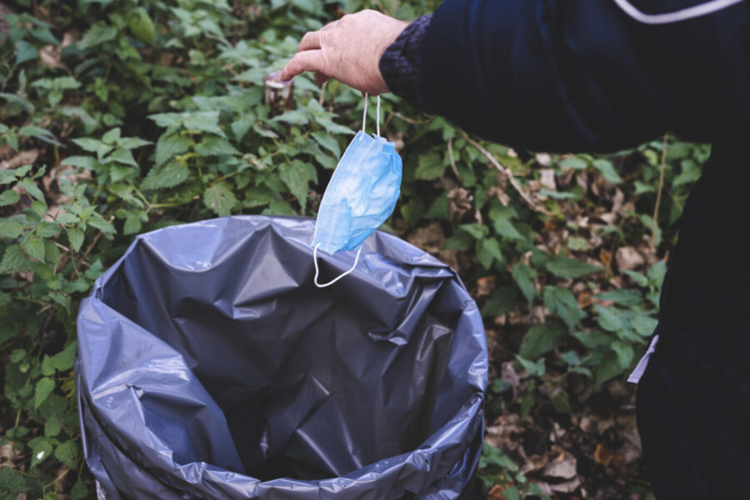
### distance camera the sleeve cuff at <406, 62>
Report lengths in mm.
727

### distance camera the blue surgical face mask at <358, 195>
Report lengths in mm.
926

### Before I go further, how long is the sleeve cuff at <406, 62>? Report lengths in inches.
3

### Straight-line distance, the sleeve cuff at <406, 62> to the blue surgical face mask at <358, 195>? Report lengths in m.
0.24

